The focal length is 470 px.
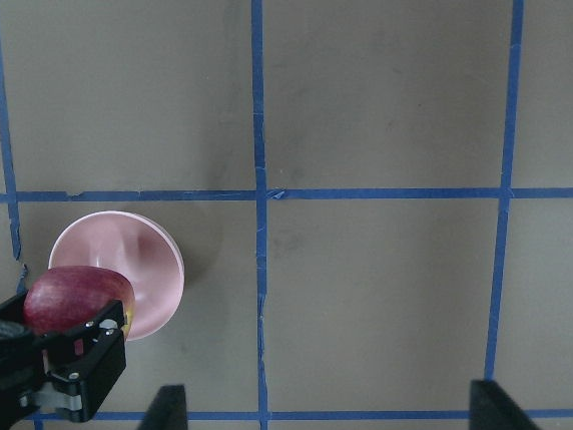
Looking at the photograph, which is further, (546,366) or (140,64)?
(546,366)

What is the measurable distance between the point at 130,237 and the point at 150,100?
0.13 meters

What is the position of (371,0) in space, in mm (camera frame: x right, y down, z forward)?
(75, -190, 416)

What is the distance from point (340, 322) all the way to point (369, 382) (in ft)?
0.24

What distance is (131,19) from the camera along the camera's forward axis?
0.42m

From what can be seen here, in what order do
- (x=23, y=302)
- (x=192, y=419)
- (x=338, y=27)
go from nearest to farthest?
(x=23, y=302), (x=338, y=27), (x=192, y=419)

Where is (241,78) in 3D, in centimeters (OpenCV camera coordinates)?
(-4.1, -12.5, 42.9)

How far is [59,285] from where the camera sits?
1.149 feet

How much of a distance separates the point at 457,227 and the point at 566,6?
21.7 cm

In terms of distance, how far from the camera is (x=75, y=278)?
36.1 cm

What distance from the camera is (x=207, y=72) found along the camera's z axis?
0.43m

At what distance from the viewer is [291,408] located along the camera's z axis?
0.49 m

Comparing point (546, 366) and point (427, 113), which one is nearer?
point (427, 113)

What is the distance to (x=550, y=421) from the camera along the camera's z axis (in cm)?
48.6

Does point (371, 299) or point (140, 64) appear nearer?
point (140, 64)

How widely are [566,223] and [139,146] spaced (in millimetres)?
416

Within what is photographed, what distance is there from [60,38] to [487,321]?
1.605 ft

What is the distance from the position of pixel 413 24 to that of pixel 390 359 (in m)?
0.32

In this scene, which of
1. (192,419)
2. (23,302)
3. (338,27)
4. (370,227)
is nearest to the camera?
(23,302)

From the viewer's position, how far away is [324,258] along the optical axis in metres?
0.46

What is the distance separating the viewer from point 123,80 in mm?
431

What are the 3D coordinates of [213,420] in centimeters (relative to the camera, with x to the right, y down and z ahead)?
(-7.7, 21.9, 49.0)

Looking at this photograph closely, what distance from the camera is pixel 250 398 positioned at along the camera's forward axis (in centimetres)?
48.5
